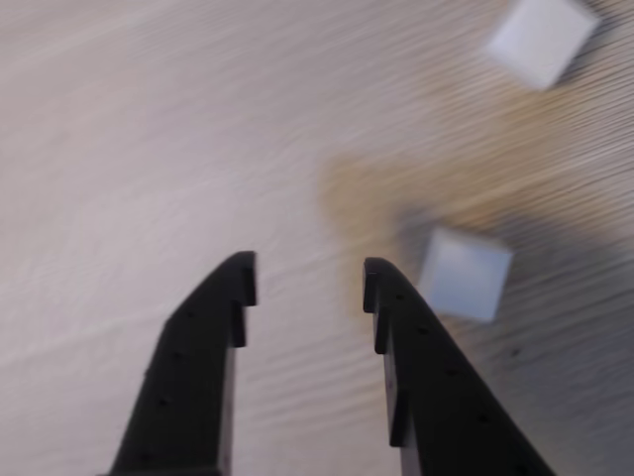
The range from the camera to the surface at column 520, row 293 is 16.5 cm.
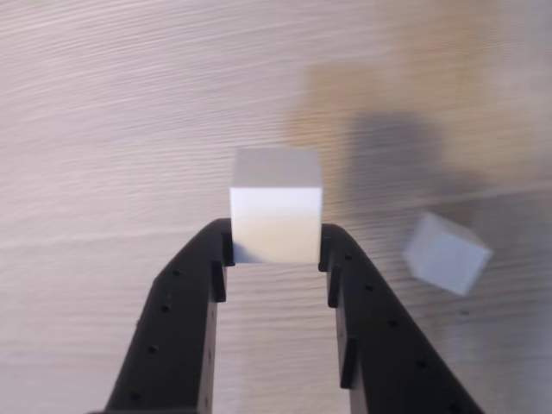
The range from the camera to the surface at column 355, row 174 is 18.7 cm.
